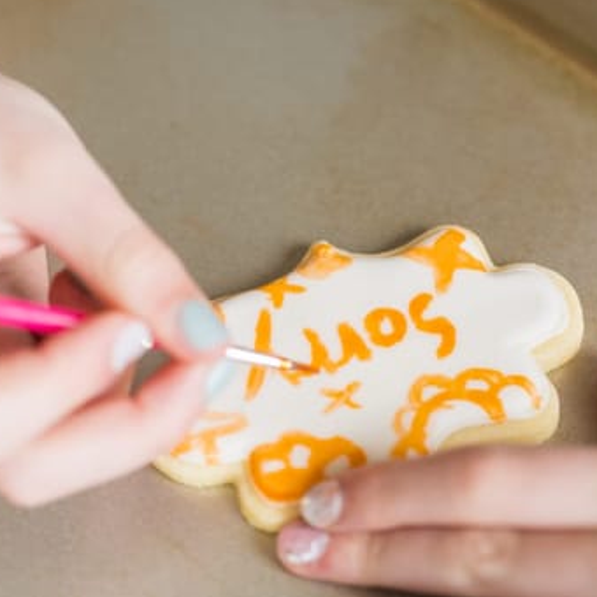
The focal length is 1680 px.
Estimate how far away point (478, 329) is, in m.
0.342
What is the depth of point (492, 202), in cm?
37.4
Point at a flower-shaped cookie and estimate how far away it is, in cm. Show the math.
Pixel: (381, 367)
Edges: (157, 462), (575, 294)
Span in the image = √((575 − 157)² + (462 − 294)²) = 450 px
Actual span ≈ 9.0 cm
Depth = focal length × actual span ÷ span in the image = 1680 × 9.0 ÷ 450 = 33.6 cm
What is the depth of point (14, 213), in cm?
29.8
